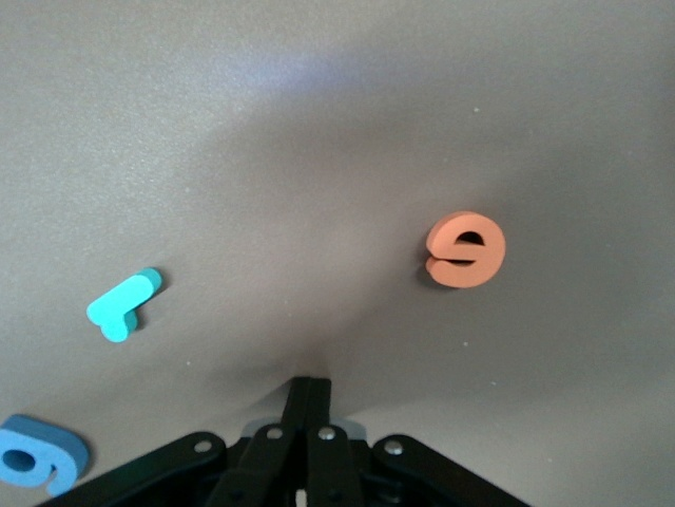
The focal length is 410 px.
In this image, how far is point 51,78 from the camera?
124 mm

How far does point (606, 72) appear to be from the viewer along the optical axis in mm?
129

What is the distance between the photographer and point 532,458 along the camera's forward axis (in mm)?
171

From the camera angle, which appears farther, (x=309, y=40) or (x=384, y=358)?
(x=384, y=358)

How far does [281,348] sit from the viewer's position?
15.2cm

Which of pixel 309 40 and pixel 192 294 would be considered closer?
pixel 309 40

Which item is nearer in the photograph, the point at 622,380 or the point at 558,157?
the point at 558,157

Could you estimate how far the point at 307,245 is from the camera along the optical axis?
0.464 ft

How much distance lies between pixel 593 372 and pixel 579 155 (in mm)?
85

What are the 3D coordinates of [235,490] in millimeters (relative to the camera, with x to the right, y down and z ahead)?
(-22, 50, 86)

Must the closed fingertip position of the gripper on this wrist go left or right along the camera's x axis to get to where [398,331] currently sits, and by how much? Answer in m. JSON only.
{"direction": "right", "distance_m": 0.032}

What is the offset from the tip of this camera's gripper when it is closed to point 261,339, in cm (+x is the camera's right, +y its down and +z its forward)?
(-1.8, -2.9, -1.3)

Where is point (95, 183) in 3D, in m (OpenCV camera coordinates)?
(-0.080, -0.024, 0.133)

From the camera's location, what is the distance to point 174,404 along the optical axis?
6.18 inches

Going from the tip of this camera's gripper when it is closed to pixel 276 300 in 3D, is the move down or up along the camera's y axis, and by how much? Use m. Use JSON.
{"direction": "up", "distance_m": 0.043}

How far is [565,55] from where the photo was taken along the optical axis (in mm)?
127

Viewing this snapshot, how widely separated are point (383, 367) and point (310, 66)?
4.27 inches

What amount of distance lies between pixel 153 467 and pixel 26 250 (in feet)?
0.30

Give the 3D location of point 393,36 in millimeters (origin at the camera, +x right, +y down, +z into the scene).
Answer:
(16, -67, 124)

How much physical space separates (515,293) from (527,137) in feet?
0.18

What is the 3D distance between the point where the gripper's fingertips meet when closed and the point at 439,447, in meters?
0.06

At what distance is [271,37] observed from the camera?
123mm

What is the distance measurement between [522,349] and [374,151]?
94 millimetres

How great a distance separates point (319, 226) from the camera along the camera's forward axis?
0.14 meters
